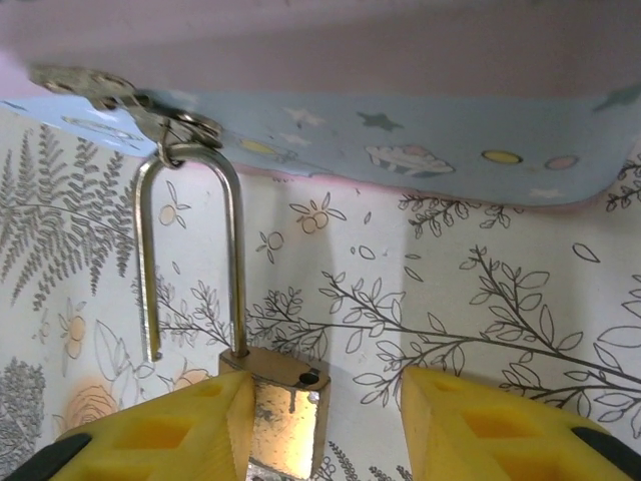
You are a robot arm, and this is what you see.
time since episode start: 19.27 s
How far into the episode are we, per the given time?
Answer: We are 19.27 s into the episode.
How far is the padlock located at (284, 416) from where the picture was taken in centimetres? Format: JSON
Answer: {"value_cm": 9.4}
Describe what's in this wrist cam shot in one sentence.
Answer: A brass padlock with a long shackle hangs from the metal clasp of a pink and light blue case, above a surface printed with leaves and flowers, with two yellow gripper fingers at the bottom edge.
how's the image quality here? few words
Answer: Slightly soft and grainy, uneven lighting
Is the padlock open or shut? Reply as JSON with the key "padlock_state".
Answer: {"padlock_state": "open"}
